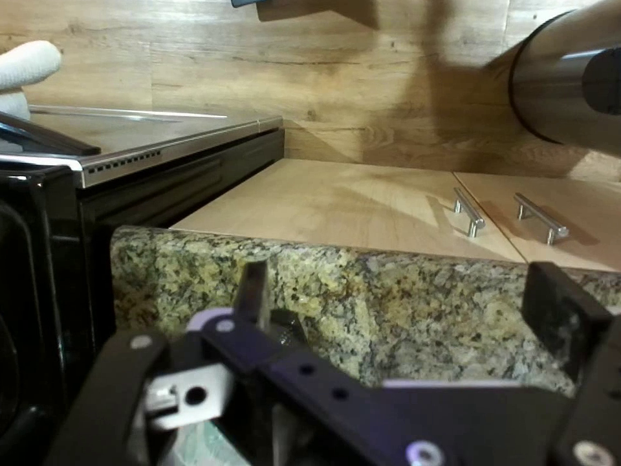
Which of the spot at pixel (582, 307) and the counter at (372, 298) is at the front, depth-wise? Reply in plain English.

Of the spot at pixel (582, 307) and the counter at (372, 298), nearest the camera position is the spot at pixel (582, 307).

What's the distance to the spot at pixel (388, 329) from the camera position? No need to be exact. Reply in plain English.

The estimated depth of the spot at pixel (388, 329) from the camera is 415 mm.

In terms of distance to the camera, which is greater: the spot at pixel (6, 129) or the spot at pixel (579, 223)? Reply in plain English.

Of the spot at pixel (6, 129) and the spot at pixel (579, 223), the one sitting further away is the spot at pixel (579, 223).

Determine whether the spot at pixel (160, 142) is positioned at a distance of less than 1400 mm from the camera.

yes

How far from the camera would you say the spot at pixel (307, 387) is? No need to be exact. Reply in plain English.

The spot at pixel (307, 387) appears at a camera distance of 87 mm.

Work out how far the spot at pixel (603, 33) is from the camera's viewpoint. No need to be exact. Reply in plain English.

The spot at pixel (603, 33) sits 686 mm from the camera.

